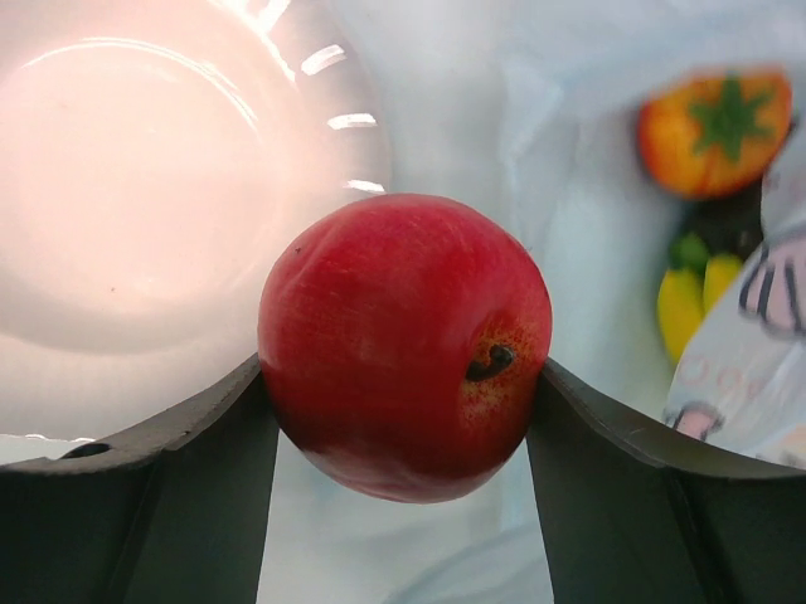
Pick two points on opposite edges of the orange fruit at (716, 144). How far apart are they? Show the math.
Actual size ≈ 6.8 cm
Opposite edges: (710, 76), (722, 195)
Size in the image = √((722 - 710)² + (195 - 76)²) = 120 px
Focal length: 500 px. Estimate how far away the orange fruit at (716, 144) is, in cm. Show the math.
Distance = focal length · actual size / size in the image = 500 · 6.8 / 120 = 28.3 cm
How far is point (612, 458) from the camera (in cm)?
7.8
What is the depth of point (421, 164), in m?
0.26
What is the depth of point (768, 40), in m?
0.36
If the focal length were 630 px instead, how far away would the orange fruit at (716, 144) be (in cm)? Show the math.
Distance = focal length · actual size / size in the image = 630 · 6.8 / 120 = 35.7 cm
